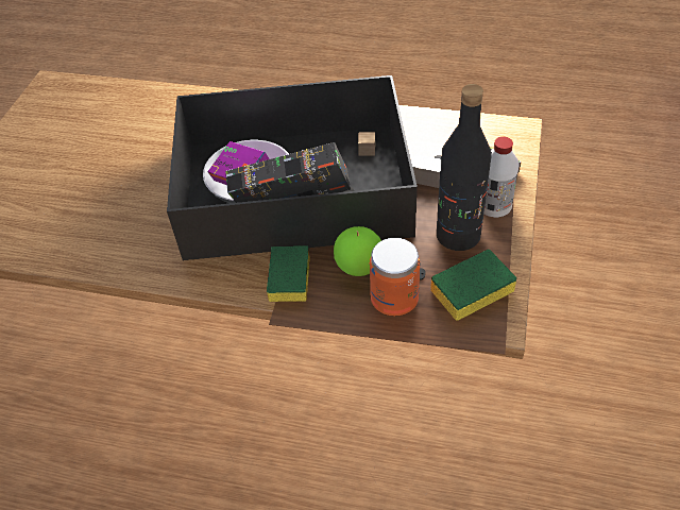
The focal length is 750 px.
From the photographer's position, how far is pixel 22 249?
52.08 inches

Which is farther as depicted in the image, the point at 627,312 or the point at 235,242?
the point at 627,312

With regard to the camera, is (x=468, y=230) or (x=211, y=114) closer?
(x=468, y=230)

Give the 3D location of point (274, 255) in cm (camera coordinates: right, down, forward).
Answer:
(-10.8, 0.1, 124.1)

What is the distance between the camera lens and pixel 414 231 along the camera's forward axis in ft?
4.196

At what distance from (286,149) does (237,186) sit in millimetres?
266

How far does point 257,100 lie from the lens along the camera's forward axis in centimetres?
140.8

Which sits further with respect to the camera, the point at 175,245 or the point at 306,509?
the point at 306,509

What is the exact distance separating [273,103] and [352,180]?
0.210 meters

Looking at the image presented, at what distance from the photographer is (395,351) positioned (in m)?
2.174

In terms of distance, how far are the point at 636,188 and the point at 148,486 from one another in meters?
1.817

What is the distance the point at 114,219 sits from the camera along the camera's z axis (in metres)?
1.359

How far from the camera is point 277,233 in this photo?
1.253m

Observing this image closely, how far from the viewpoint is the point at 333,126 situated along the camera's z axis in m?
1.471

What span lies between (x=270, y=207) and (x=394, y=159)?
12.53 inches

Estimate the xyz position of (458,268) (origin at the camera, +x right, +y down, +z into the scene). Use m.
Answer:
(0.188, 0.021, 1.197)

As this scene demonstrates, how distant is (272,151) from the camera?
55.31 inches
